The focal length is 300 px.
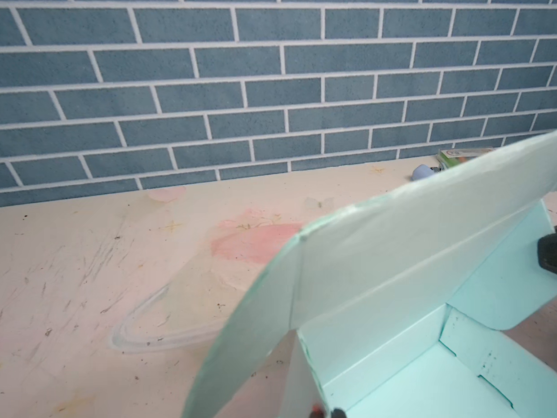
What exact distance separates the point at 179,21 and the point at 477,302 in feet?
1.571

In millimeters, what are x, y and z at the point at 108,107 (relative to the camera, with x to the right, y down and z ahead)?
(-235, -131, 499)

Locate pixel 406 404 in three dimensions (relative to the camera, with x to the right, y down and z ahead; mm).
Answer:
(88, 126, 184)

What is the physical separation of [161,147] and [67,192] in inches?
6.34

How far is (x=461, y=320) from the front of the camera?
19.5 cm

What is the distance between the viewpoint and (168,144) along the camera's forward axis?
53.1 cm

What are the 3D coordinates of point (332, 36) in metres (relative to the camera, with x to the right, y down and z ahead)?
(0.088, -0.243, 0.489)

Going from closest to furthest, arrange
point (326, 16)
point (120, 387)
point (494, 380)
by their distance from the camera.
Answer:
point (494, 380), point (120, 387), point (326, 16)

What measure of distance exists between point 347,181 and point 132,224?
12.15 inches

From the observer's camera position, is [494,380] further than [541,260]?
Yes

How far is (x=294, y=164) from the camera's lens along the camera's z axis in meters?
0.573

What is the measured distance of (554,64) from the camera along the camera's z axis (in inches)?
21.77

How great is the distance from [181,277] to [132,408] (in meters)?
0.131

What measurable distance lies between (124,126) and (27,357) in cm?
33.3

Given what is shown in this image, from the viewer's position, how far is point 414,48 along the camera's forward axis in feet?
1.672

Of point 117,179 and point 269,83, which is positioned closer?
point 269,83

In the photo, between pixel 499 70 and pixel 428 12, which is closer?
pixel 428 12

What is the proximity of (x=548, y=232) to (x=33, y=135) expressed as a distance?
61.0 centimetres

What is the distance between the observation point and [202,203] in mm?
461

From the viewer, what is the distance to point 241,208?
0.439 metres

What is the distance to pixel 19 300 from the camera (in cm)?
32.7

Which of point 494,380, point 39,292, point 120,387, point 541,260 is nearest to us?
point 541,260

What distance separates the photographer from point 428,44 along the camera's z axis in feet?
1.672
